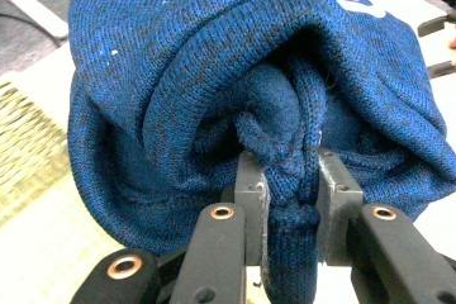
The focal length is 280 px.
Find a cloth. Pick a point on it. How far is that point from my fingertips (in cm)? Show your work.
Where the fingertips would meet: at (285, 170), depth ~ 11.4 cm
Cloth: at (212, 79), depth ~ 7.6 cm
Ahead = object depth - fingertip depth = 7.6 - 11.4 = -3.8 cm
Right of the fingertips ~ -2.3 cm
Down from the fingertips ~ -2.8 cm
Distance = sqrt(ahead**2 + right**2 + down**2) = sqrt((-3.8)**2 + (-2.3)**2 + (-2.8)**2) = 5.3 cm
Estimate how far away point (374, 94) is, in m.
0.085
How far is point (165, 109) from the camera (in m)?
0.080
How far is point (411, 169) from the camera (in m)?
0.102
